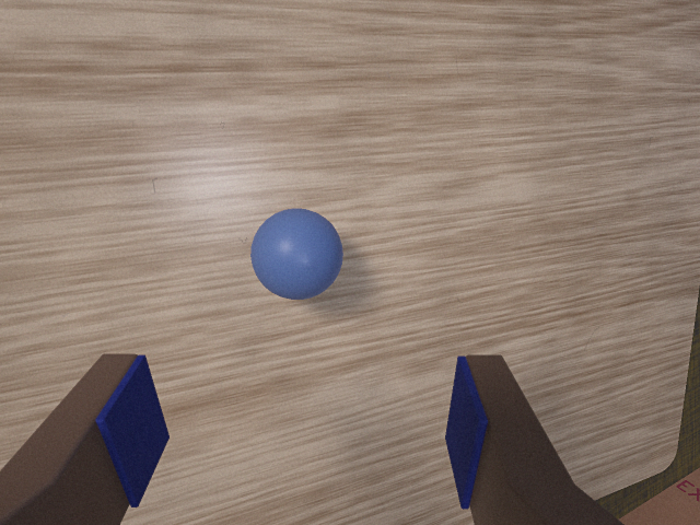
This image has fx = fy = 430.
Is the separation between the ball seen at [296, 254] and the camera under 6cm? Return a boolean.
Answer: false
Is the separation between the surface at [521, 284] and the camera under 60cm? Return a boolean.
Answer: true
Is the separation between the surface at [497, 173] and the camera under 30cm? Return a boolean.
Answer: true
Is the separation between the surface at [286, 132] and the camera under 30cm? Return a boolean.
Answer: true
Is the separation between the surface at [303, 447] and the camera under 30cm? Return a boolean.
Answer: true
